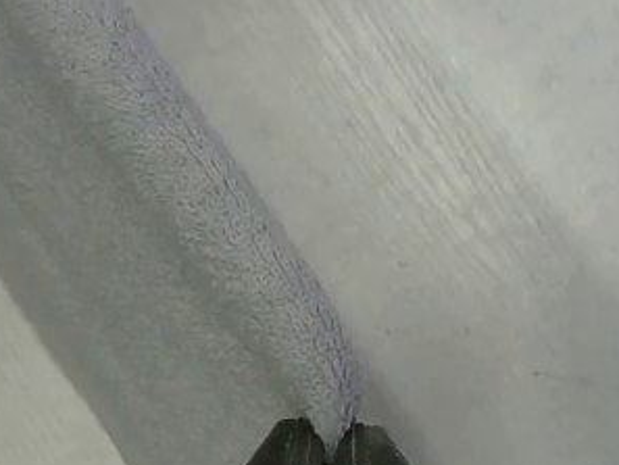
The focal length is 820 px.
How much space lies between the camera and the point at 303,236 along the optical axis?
34.9 centimetres

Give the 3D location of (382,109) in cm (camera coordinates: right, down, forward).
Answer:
(3.0, -5.0, 34.7)

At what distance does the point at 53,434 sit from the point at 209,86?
0.554 ft

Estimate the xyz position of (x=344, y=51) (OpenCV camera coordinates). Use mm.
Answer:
(15, -75, 352)

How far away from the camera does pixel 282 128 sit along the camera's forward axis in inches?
13.95

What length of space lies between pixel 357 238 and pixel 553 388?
10.1 centimetres

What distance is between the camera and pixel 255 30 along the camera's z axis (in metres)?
0.36

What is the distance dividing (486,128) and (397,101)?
3.9cm

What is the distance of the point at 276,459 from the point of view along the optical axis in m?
0.11

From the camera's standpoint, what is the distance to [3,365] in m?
0.37

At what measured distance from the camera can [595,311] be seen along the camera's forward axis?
1.068ft

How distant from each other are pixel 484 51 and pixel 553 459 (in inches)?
6.65

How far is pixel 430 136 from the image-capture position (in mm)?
343

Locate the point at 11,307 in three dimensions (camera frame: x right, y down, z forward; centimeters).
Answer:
(-13.4, 3.4, 37.1)

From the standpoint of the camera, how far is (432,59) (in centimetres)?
34.5

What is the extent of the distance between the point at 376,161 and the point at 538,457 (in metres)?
0.14

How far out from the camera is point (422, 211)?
13.43 inches
